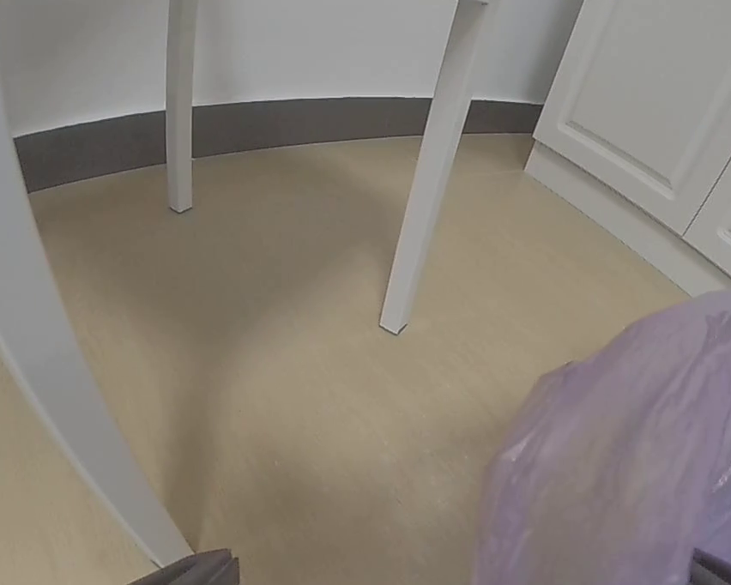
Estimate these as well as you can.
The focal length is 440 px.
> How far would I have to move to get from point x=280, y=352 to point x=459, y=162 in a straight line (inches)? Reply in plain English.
The actual distance between point x=280, y=352 and point x=459, y=162 is close to 26.2 in.
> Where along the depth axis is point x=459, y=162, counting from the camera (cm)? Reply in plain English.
Seen from the camera, point x=459, y=162 lies at a depth of 94.9 cm.
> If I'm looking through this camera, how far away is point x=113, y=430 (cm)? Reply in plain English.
The camera is separated from point x=113, y=430 by 17.5 cm.
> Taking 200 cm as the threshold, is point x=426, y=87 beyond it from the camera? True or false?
False
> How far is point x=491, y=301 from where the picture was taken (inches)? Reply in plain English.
The camera is separated from point x=491, y=301 by 23.2 in.
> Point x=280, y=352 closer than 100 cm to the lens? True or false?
True
